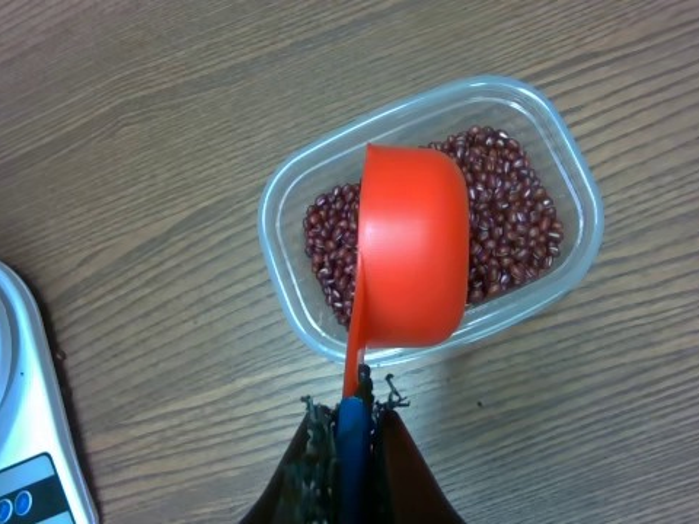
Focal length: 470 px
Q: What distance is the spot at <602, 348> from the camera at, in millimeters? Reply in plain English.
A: The estimated depth of the spot at <602, 348> from the camera is 269 millimeters.
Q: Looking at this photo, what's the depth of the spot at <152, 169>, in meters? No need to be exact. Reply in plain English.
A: The spot at <152, 169> appears at a camera distance of 0.34 meters.
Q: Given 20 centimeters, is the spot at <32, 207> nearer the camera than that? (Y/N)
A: N
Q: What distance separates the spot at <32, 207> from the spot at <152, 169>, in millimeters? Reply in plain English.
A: Between the spot at <32, 207> and the spot at <152, 169>, the distance is 97 millimeters.
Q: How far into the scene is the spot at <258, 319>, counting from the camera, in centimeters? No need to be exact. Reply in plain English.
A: Relative to the camera, the spot at <258, 319> sits at a depth of 31 centimeters.
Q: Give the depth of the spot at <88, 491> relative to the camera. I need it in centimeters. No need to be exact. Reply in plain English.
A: The spot at <88, 491> has a depth from the camera of 31 centimeters.
